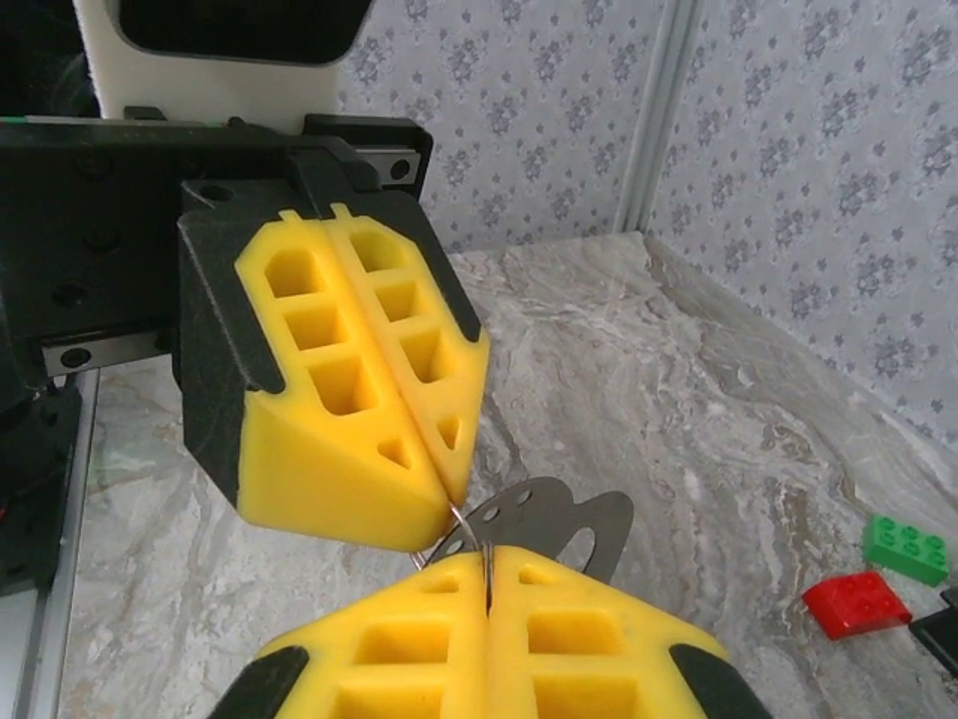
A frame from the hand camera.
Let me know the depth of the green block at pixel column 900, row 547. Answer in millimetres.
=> I'd say 424 mm.
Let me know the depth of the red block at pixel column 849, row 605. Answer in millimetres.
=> I'd say 382 mm.
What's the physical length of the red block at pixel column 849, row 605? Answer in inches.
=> Roughly 2.2 in.
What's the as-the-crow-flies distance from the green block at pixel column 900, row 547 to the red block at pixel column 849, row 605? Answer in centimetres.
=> Straight line: 8.1 cm.
